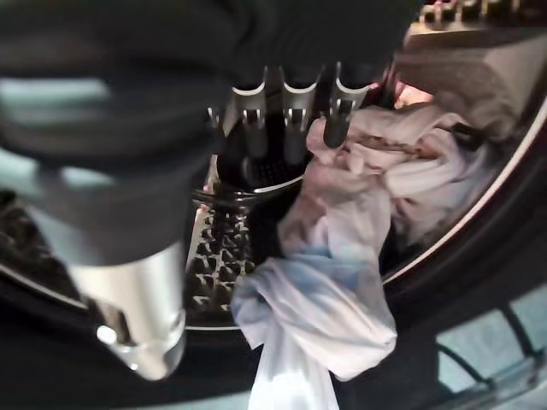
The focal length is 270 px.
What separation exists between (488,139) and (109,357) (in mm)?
330

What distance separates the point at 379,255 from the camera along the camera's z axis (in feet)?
0.791

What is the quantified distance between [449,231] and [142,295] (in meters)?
0.208

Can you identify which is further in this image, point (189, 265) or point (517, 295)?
point (189, 265)

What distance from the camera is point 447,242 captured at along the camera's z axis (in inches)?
7.60

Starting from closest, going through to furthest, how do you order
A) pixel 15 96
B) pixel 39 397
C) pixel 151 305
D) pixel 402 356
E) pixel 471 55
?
1. pixel 15 96
2. pixel 151 305
3. pixel 39 397
4. pixel 402 356
5. pixel 471 55

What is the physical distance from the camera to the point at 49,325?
16.0 centimetres

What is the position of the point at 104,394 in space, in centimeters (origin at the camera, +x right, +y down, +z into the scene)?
(-9.0, 10.2, 15.6)

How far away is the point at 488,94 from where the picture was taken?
0.230m

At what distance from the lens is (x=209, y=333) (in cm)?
21.8

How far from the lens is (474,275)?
6.85 inches

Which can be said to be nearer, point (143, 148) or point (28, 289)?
point (143, 148)

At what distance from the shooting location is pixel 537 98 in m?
0.158

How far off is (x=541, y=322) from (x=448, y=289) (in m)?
0.050

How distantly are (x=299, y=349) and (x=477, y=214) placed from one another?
151 mm

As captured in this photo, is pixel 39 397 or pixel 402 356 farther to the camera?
pixel 402 356

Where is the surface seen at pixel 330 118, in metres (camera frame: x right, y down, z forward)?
(0.037, -0.053, 0.144)

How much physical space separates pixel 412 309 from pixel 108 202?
0.206 metres

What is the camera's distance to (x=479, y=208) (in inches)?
7.04

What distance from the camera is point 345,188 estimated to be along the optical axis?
10.80 inches

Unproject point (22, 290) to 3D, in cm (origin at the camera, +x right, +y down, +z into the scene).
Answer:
(-14.2, 4.4, 16.1)

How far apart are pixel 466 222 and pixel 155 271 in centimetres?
20.4

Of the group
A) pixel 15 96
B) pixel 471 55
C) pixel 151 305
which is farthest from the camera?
pixel 471 55
